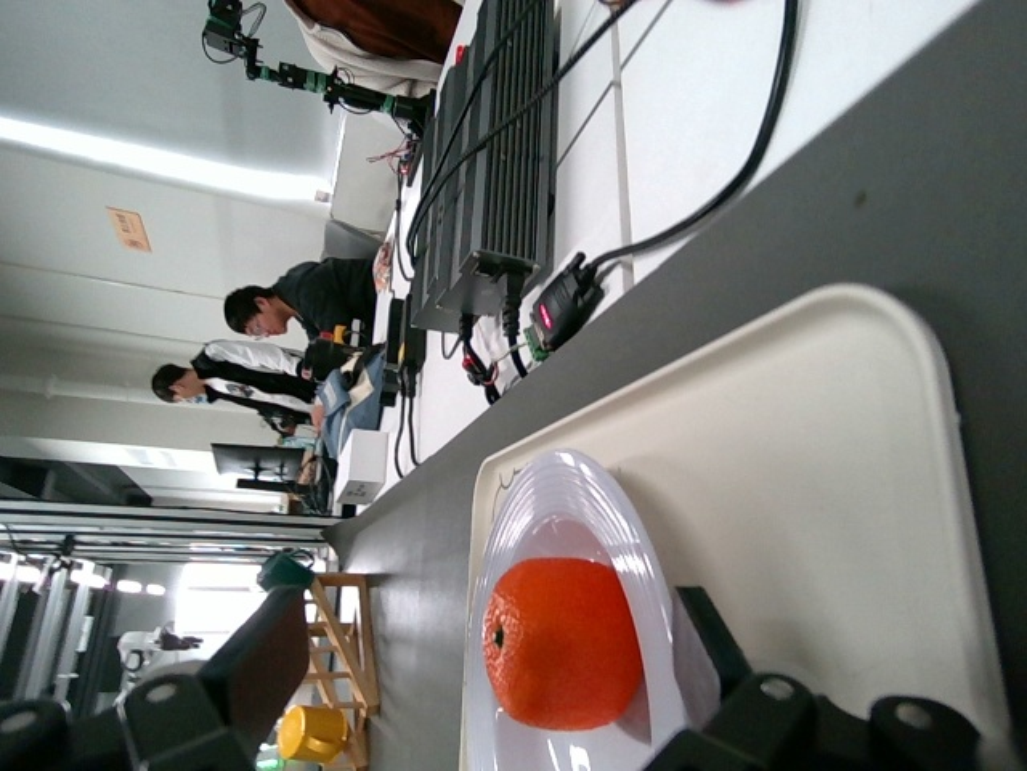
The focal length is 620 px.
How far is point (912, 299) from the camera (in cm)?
17.1
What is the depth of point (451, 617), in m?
0.550
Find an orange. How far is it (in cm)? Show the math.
Position in the image: (557, 635)
Edge pixels: (562, 558), (562, 730)
Apparent span = 730 - 558 = 172 px
True span ≈ 6.7 cm
Depth = focal length × true span / apparent span = 620 × 6.7 / 172 = 24.2 cm
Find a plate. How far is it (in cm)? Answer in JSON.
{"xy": [565, 506], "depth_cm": 29.1}
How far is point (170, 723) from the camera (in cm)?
9.9
